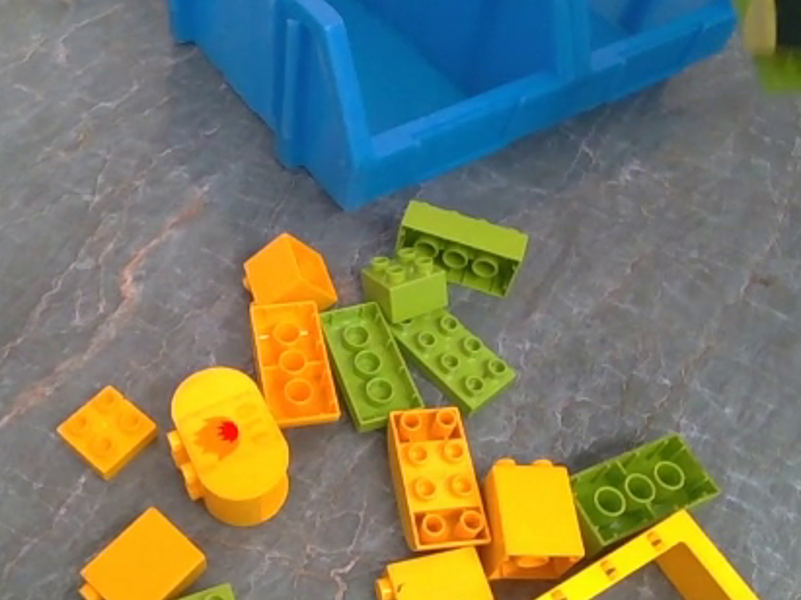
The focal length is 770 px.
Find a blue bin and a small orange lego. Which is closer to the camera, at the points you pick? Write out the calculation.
Blue bin: at (410, 28), depth ≈ 50.5 cm
Small orange lego: at (110, 429), depth ≈ 33.9 cm
Depths: 33.9 < 50.5
Closer to the camera: small orange lego
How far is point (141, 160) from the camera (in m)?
0.448
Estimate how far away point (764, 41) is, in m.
0.312
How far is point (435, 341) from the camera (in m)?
0.373
